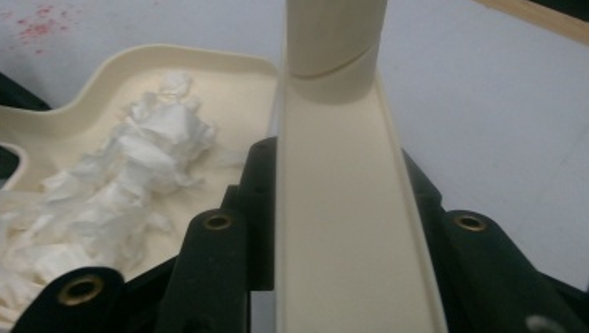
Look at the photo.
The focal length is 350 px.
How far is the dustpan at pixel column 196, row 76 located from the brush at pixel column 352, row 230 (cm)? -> 19.5 centimetres
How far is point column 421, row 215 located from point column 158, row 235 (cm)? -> 12.5 centimetres
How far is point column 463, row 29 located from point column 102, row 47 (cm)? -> 28.9 centimetres
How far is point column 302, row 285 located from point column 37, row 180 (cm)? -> 16.0 centimetres
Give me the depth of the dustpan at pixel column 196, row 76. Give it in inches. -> 9.3 inches
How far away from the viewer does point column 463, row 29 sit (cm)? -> 29.4 centimetres
